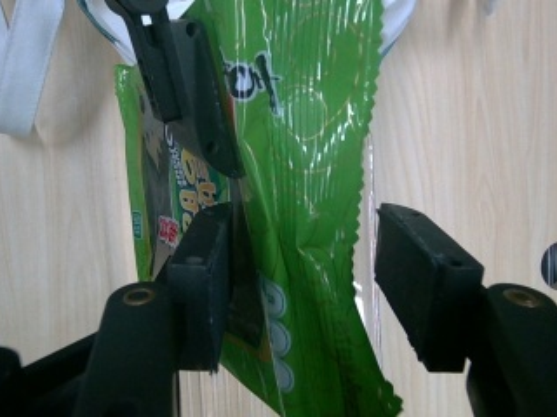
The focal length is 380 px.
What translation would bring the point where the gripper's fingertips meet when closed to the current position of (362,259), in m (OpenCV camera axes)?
(0.069, 0.038, 0.230)

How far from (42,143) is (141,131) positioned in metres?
0.181

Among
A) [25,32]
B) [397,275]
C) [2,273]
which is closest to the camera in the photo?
[397,275]

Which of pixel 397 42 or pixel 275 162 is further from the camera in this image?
pixel 397 42

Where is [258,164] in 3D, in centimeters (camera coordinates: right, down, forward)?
(-0.4, -0.8, 6.6)

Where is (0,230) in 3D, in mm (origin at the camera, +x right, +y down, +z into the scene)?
(-213, 17, 284)

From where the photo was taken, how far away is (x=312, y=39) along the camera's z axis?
0.064 meters

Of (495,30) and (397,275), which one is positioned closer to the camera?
(397,275)

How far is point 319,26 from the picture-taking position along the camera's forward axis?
0.064 m

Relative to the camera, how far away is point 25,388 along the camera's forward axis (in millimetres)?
69

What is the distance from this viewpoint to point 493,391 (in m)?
0.078

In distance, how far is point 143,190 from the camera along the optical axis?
0.545 ft

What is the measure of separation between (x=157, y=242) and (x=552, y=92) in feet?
1.348

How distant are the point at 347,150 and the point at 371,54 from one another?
1.7cm

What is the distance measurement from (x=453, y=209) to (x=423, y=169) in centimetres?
4.9

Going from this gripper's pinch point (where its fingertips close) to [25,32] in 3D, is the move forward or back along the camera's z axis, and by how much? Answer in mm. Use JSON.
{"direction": "forward", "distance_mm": 110}

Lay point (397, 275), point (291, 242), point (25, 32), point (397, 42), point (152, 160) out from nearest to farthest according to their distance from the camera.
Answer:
point (291, 242) < point (397, 275) < point (152, 160) < point (25, 32) < point (397, 42)

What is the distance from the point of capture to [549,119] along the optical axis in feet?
1.239

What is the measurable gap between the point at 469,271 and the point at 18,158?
1.048ft

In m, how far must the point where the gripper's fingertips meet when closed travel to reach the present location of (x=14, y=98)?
0.233

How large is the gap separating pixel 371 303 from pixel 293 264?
0.987ft

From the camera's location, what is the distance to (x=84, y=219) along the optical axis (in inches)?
11.61

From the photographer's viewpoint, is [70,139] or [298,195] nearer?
[298,195]

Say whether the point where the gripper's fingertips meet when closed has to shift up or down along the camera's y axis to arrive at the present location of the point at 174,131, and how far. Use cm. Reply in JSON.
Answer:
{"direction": "up", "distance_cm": 2.6}

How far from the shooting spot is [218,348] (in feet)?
0.294

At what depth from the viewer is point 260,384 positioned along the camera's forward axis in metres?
0.086

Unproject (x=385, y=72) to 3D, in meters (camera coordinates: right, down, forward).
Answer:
(0.096, -0.123, 0.342)
